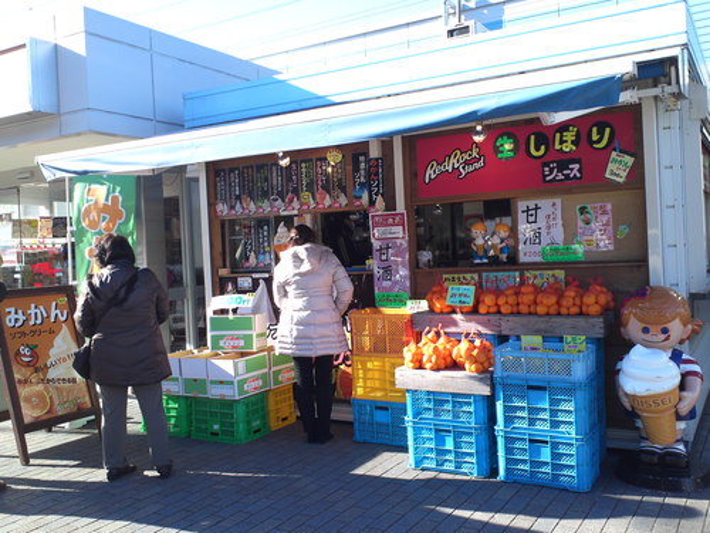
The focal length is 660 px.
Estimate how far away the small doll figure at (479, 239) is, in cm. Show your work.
Opposite edges: (478, 220), (478, 263)
True size ~ 38.4 cm
Size in the image = 263 - 220 = 43 px
Distance from the camera = focal length * true size / size in the image = 660 * 38.4 / 43 = 589.4 cm
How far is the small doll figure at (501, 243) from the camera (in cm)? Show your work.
Opposite edges: (503, 219), (499, 262)
True size ~ 38.3 cm
Size in the image = sqrt((503 - 499)**2 + (262 - 219)**2) = 43 px
Distance from the camera = focal length * true size / size in the image = 660 * 38.3 / 43 = 587.9 cm
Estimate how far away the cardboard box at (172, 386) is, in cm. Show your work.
Opposite edges: (162, 385), (183, 386)
True size ~ 19.4 cm
Size in the image = sqrt((183 - 162)**2 + (386 - 385)**2) = 21 px
Distance from the camera = focal length * true size / size in the image = 660 * 19.4 / 21 = 609.7 cm
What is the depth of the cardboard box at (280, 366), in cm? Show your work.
Opposite edges: (273, 350), (272, 388)
True size ~ 36.3 cm
Size in the image = sqrt((273 - 272)**2 + (388 - 350)**2) = 38 px
Distance from the camera = focal length * true size / size in the image = 660 * 36.3 / 38 = 630.5 cm
